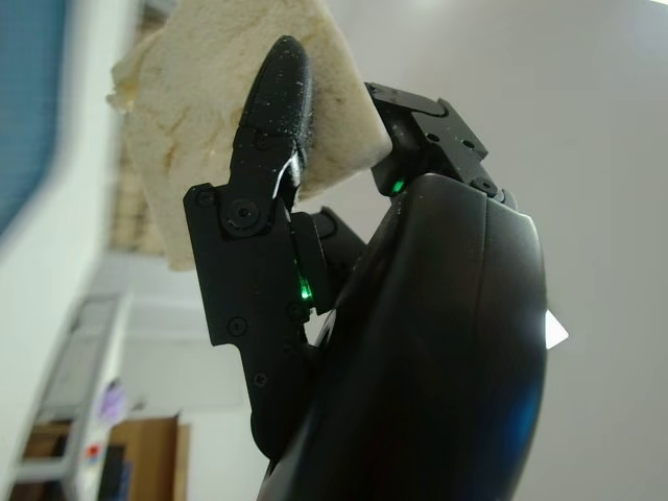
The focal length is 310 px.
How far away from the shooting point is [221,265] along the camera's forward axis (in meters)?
0.08

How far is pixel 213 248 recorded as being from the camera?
77 millimetres

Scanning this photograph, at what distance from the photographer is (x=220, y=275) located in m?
0.08

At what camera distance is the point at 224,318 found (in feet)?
0.25

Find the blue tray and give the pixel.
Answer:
[26,104]

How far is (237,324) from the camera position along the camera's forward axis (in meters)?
0.08

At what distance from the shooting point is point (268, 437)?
2.88 inches

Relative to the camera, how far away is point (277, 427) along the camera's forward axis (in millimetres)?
73

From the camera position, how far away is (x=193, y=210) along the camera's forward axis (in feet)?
0.26
